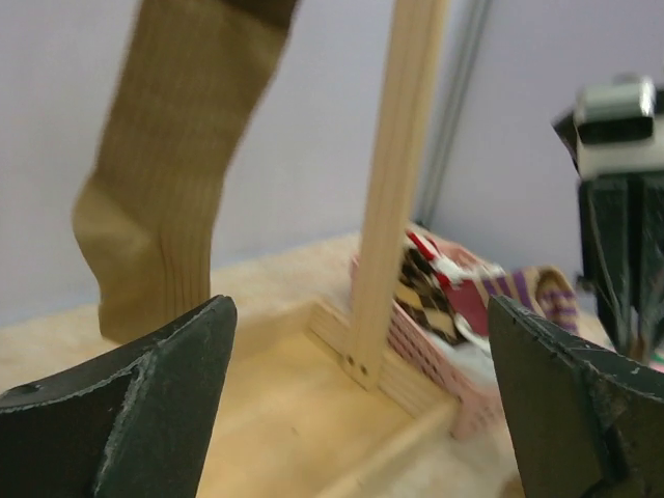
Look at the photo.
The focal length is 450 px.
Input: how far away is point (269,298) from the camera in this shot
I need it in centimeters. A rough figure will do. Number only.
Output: 67
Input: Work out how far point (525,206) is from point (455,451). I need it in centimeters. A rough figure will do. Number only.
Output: 58
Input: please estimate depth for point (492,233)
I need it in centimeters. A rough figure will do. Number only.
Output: 95
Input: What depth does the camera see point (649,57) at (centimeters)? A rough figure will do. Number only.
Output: 68
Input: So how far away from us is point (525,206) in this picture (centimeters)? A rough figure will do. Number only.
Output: 88
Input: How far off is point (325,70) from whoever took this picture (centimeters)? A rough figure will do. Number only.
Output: 72
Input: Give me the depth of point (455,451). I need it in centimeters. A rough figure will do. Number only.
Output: 47
